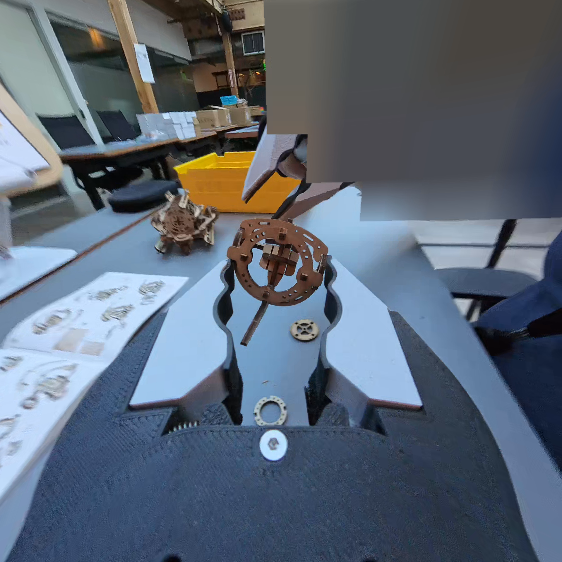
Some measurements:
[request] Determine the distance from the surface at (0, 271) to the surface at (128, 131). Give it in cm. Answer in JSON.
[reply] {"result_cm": 405.3}
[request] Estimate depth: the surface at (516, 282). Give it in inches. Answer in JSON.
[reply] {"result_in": 17.8}
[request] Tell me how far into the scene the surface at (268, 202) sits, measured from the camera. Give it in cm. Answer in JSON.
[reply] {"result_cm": 52.8}
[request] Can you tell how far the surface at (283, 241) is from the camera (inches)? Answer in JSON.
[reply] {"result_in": 5.2}
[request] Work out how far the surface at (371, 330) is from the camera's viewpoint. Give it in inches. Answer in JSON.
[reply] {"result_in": 3.3}
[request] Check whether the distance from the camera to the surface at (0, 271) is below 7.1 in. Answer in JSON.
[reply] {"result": false}
